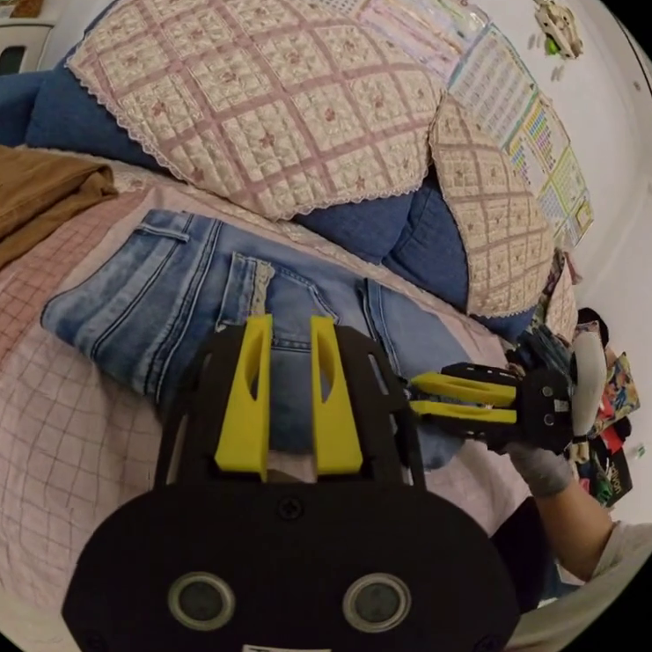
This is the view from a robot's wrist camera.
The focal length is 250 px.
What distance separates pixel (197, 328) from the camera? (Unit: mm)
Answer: Measured from the camera, pixel (197, 328) is 238 mm away.
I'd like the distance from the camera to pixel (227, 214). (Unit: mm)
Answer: Pixel (227, 214) lies at roughly 503 mm from the camera.
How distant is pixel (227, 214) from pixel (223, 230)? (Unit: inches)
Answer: Going straight from pixel (223, 230) to pixel (227, 214) covers 6.3 in.
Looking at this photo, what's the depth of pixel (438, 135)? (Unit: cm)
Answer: Seen from the camera, pixel (438, 135) lies at a depth of 67.1 cm.
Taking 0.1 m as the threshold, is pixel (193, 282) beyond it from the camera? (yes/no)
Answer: Yes.
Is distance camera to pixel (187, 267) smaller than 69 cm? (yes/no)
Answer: Yes.
